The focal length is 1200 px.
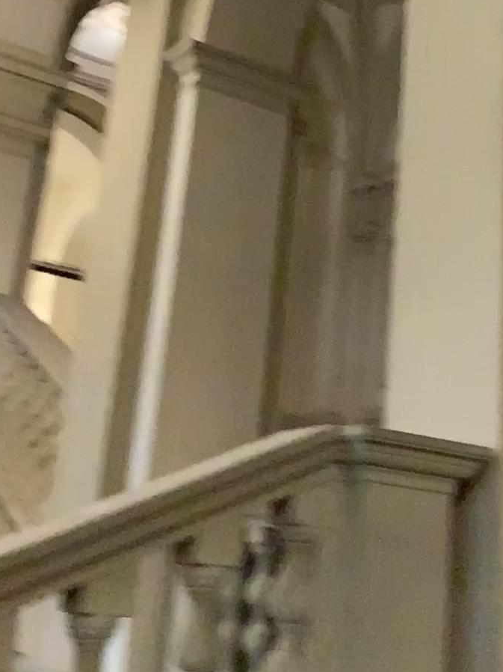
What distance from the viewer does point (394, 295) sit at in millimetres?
3894

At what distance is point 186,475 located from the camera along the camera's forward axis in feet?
9.98

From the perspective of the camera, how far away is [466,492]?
132 inches

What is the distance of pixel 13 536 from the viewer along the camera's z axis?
109 inches

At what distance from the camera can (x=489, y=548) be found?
3.36 meters

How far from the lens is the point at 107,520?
2868 mm

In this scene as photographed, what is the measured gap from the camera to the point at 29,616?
9.27 feet

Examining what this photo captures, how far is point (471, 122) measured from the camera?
3703 mm

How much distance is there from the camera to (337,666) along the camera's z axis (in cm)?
314
